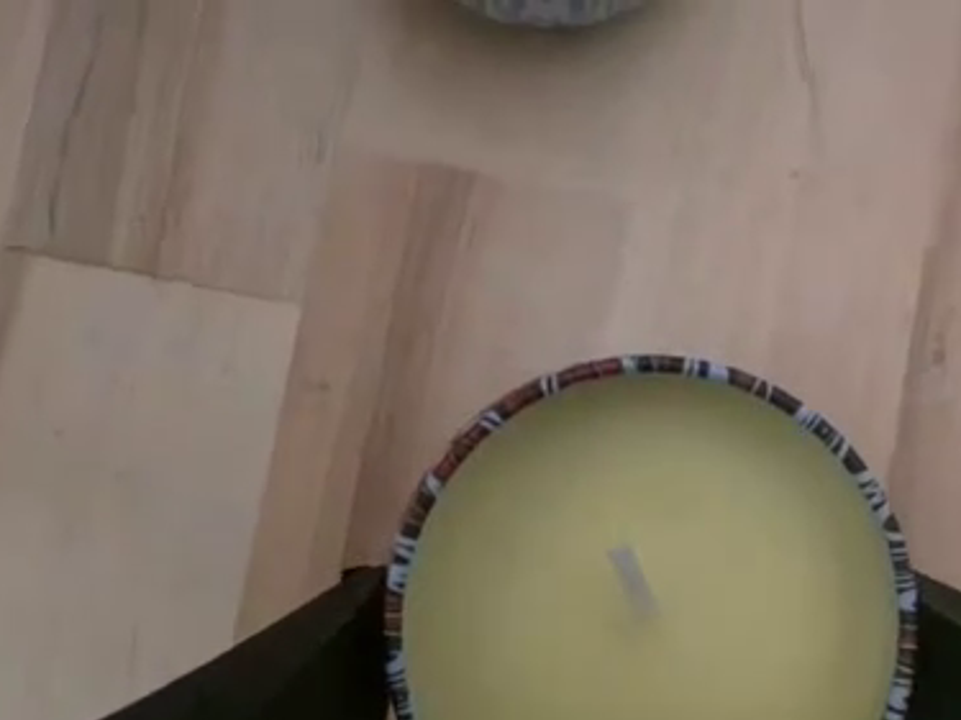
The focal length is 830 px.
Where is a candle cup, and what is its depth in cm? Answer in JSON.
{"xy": [462, 695], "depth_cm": 9.3}
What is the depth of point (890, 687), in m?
0.091
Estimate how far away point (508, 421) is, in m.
0.093
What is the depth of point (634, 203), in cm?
12.9
